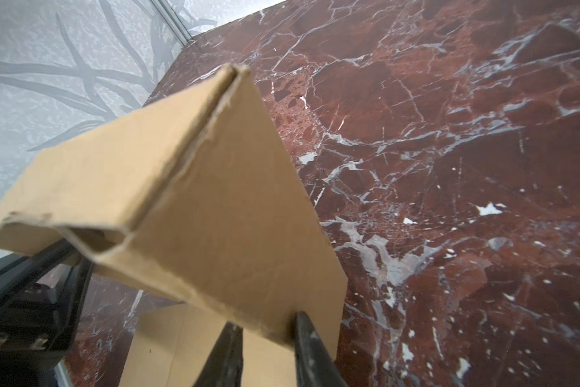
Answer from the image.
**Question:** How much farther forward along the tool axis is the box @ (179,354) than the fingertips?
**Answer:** Approximately 6.5 cm.

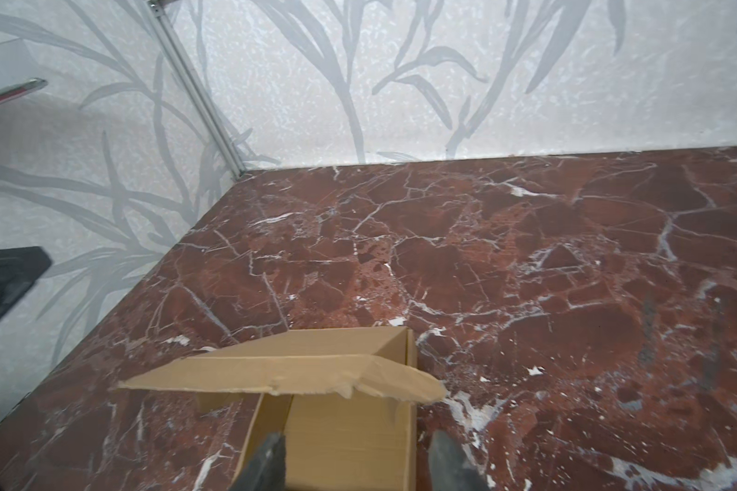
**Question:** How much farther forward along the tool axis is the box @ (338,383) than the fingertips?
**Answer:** Approximately 5.7 cm.

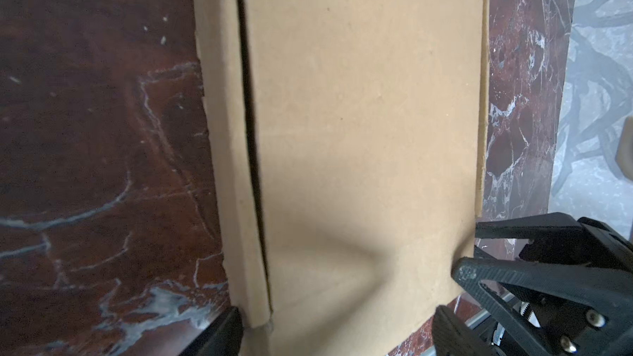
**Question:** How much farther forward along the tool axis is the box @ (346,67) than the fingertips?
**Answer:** Approximately 4.2 cm.

